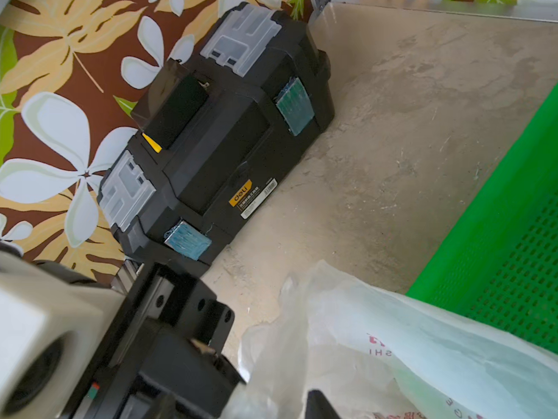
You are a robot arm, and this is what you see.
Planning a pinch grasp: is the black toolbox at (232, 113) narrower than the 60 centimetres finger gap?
yes
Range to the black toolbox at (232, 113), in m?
roughly 0.395 metres
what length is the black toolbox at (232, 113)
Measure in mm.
roughly 387 millimetres
